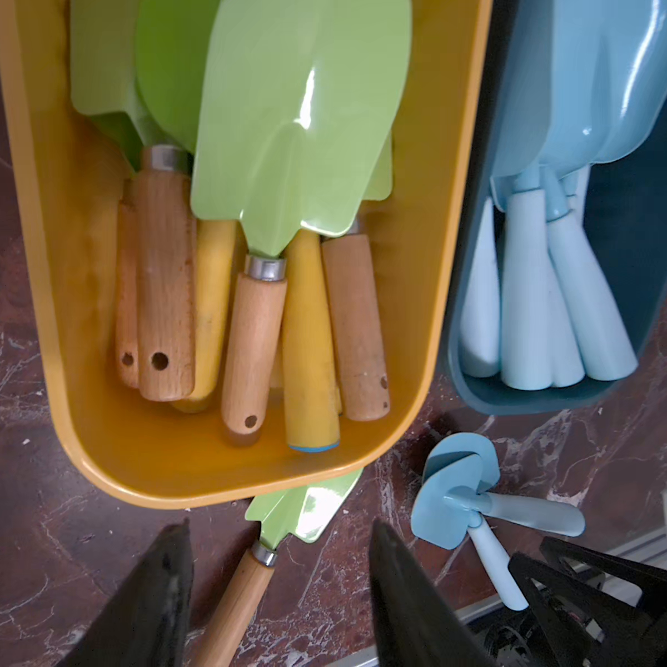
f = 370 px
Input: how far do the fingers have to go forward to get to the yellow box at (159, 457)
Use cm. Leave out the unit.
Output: 6.4
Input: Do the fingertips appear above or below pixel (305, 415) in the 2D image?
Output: below
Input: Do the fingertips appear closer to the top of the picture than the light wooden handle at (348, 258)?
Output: no
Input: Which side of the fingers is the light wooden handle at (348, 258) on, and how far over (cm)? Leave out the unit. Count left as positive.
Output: -3.2
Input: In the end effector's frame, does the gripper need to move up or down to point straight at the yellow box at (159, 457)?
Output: down
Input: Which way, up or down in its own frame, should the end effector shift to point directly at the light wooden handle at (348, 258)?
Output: up
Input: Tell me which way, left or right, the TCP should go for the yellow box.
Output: left
